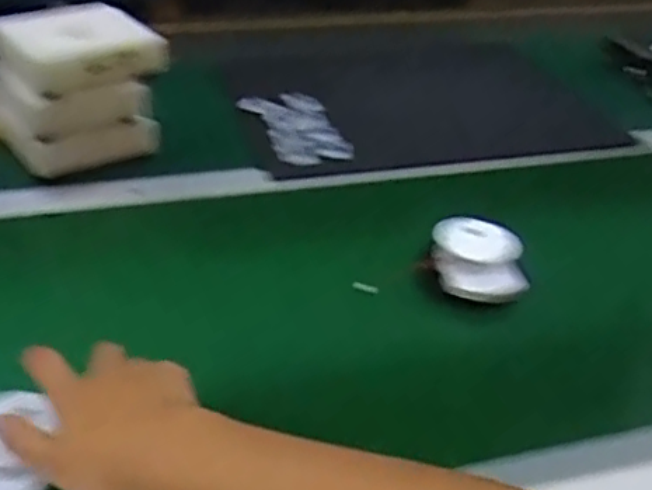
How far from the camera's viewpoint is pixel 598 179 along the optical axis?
39.17 inches

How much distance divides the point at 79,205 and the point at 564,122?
62.1 cm

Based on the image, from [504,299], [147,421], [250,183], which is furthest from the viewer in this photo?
[250,183]

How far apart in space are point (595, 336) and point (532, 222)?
6.87 inches

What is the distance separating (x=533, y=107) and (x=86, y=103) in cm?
58.7

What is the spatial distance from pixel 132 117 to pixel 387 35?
50.3 centimetres

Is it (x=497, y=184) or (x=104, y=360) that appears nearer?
(x=104, y=360)

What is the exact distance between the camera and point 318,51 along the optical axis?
1332mm

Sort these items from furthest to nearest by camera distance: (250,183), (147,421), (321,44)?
1. (321,44)
2. (250,183)
3. (147,421)

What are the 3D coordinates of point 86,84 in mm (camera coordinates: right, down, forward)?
(-246, -165, 841)

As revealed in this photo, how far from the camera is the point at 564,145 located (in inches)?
42.95

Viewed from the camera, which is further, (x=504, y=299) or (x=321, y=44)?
(x=321, y=44)

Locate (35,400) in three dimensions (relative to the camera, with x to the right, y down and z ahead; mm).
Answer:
(-197, 105, 565)

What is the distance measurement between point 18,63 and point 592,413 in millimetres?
871

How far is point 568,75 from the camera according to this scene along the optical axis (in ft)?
3.838

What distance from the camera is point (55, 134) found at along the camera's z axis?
0.854m

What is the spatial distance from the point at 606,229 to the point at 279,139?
420 mm

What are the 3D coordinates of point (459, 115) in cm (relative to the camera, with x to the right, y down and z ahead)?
(19.5, -18.9, 120.6)

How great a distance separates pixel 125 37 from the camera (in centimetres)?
85.4

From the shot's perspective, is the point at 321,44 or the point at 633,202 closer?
the point at 633,202

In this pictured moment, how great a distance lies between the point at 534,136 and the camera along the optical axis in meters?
1.120

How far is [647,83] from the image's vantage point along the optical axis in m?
1.174

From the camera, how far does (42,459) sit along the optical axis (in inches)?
19.75
